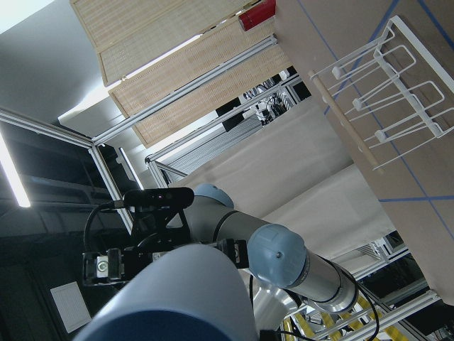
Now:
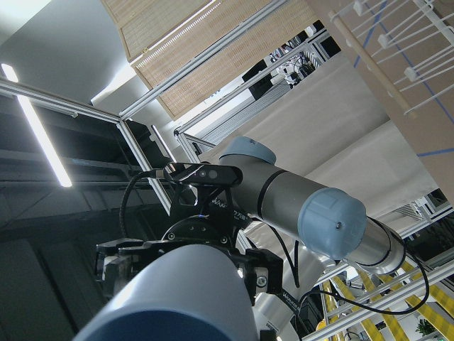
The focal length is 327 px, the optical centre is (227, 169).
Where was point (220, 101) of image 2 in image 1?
[194, 133]
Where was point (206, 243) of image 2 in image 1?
hidden
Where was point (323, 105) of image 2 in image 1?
[292, 145]
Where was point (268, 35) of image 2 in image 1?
[245, 75]
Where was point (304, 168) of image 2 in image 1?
[272, 204]
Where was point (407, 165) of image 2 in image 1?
[368, 207]
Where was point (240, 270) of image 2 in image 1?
hidden
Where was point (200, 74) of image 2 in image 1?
[176, 105]
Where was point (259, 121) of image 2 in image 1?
[231, 155]
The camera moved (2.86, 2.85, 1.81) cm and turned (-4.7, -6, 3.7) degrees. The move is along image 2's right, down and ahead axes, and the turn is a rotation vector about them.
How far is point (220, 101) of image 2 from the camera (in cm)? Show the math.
Match in image 1: (194, 133)
Lens distortion: small
With the camera's turn undone = (194, 133) rotated by (4.7, 6, -3.7) degrees = (225, 107)
Disparity in y = 107 − 101 = 6 px, too small to triangulate
Depth ≈ 190.2 cm
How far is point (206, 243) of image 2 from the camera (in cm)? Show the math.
Match in image 1: hidden, so can't triangulate
Depth ≈ 33.8 cm
